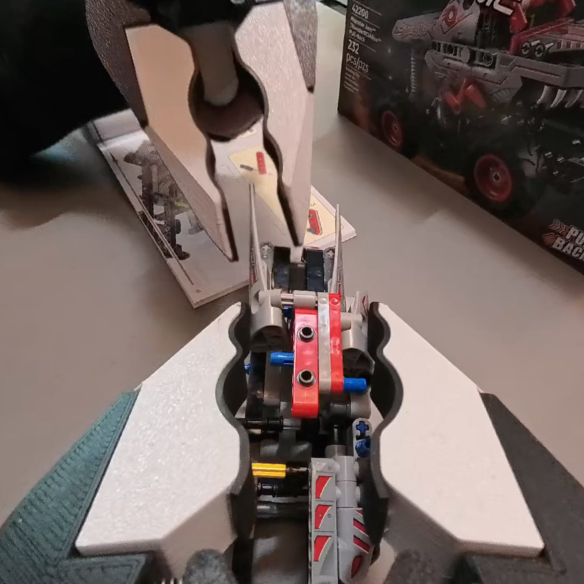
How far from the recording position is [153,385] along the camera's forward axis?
93 mm

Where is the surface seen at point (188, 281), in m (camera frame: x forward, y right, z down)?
(0.268, -0.067, -0.004)

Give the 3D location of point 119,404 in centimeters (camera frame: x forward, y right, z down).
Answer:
(8.7, -3.8, 2.5)

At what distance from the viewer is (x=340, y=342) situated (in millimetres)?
134

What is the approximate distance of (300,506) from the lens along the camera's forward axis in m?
0.16

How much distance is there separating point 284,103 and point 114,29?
76mm

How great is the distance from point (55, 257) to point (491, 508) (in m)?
0.30

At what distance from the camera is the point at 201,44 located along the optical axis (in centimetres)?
21.1

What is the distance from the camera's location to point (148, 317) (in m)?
0.25

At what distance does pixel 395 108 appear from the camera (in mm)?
336

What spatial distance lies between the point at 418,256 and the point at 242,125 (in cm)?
14.1

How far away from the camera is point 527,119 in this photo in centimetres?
25.7

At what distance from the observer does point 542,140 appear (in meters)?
0.26

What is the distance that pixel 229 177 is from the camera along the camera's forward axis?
0.33 m

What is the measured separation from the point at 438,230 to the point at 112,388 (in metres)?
0.24

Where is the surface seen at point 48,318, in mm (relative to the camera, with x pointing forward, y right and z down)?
(251, -148, 19)
